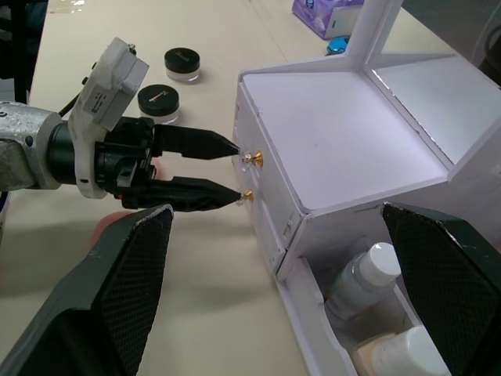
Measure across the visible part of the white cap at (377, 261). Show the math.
Real span ~ 2.1 cm
Endpoints: (368, 252), (394, 278)
Span in the image = sqrt((394 - 368)**2 + (278 - 252)**2) = 37 px
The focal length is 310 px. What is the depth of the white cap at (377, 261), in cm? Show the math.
Distance from the camera = focal length * real span / span in the image = 310 * 2.1 / 37 = 17.6 cm
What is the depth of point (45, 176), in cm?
21.8
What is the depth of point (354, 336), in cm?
23.3
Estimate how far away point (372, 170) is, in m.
0.22
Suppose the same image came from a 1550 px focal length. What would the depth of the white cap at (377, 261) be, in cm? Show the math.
Distance from the camera = focal length * real span / span in the image = 1550 * 2.1 / 37 = 88.0 cm
